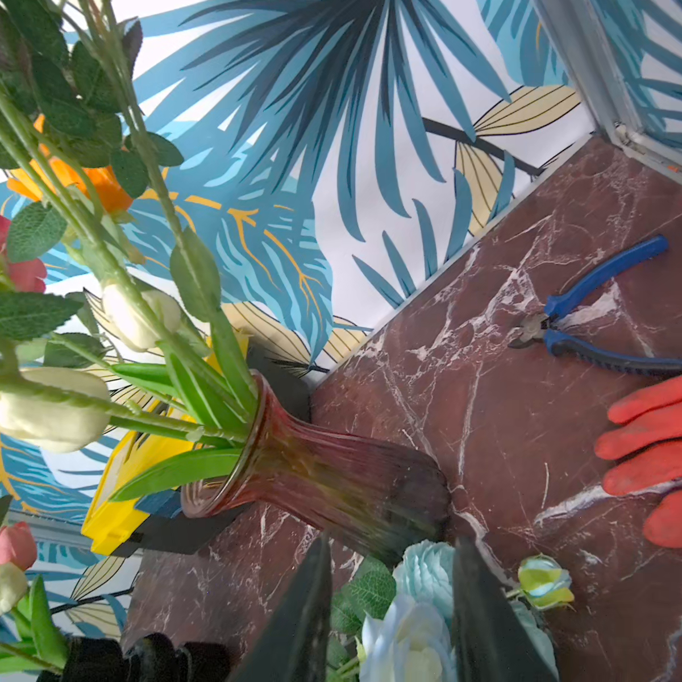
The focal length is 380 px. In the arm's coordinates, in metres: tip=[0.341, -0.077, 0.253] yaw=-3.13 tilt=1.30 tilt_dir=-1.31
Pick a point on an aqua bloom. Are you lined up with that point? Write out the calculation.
Aqua bloom: pixel (425, 572)
Spot straight below the gripper: (669, 649)
Offset right in the image ≈ -0.132 m
Offset up in the image ≈ 0.048 m
Image right, in the arm's axes = (cos(yaw), sin(yaw)) = (cos(-3.13), sin(-3.13)) = (-1.000, -0.012)
Image up, in the arm's axes = (-sin(yaw), cos(yaw)) = (0.012, -1.000)
Move = offset right × image right + offset up × image up = -0.132 × (-1.000, -0.012) + 0.048 × (0.012, -1.000) = (0.133, -0.046) m
Goal = tip + move = (0.341, -0.077) + (0.133, -0.046) = (0.474, -0.123) m
Distance to move = √(0.133² + (-0.046)²) = 0.141 m
Lined up (within 0.02 m)? 0.141 ≥ 0.02, so no
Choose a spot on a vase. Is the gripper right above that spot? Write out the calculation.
Vase: pixel (365, 489)
Spot straight below the gripper: (669, 649)
Offset right in the image ≈ -0.148 m
Offset up in the image ≈ 0.095 m
Image right, in the arm's axes = (cos(yaw), sin(yaw)) = (cos(-3.13), sin(-3.13)) = (-1.000, -0.012)
Image up, in the arm's axes = (-sin(yaw), cos(yaw)) = (0.012, -1.000)
Move = offset right × image right + offset up × image up = -0.148 × (-1.000, -0.012) + 0.095 × (0.012, -1.000) = (0.149, -0.093) m
Goal = tip + move = (0.341, -0.077) + (0.149, -0.093) = (0.490, -0.170) m
Distance to move = √(0.149² + (-0.093)²) = 0.176 m
Lined up (within 0.02 m)? 0.176 ≥ 0.02, so no
